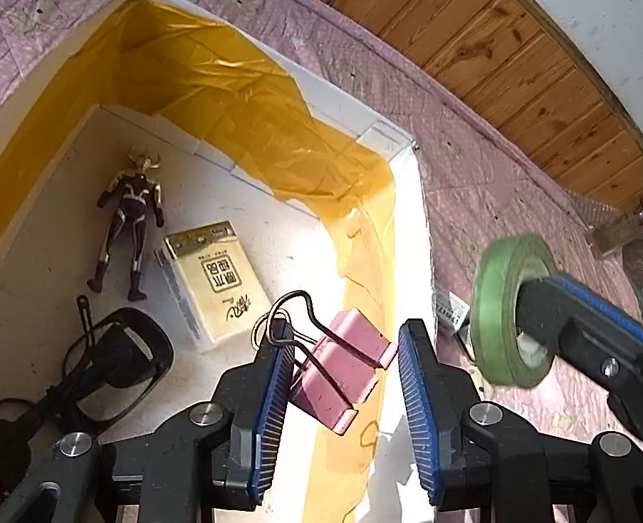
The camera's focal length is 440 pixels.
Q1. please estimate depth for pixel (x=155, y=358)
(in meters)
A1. 0.234 metres

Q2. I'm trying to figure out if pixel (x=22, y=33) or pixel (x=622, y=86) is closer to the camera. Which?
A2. Pixel (x=22, y=33)

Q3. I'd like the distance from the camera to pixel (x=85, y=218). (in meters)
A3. 0.263 metres

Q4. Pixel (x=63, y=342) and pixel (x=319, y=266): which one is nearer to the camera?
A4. Pixel (x=63, y=342)

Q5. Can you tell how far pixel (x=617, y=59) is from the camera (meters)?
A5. 0.558 metres

